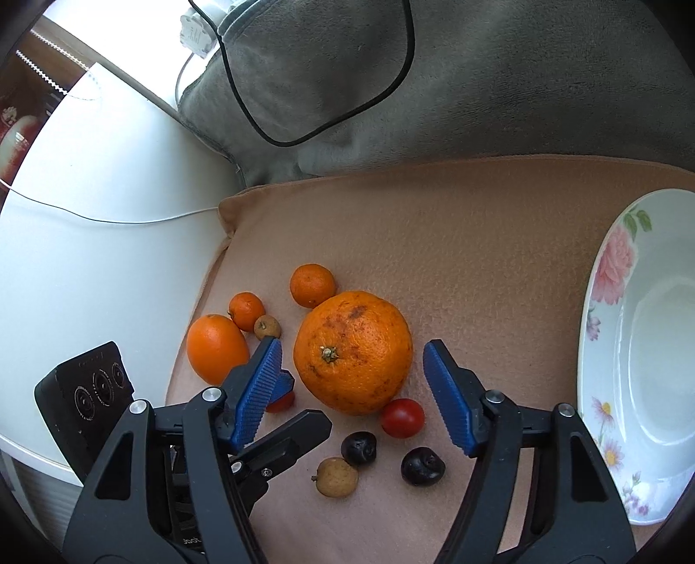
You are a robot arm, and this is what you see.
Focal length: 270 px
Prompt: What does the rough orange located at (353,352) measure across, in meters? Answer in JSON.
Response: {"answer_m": 0.066}

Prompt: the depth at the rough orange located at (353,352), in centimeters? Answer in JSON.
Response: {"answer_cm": 12.6}

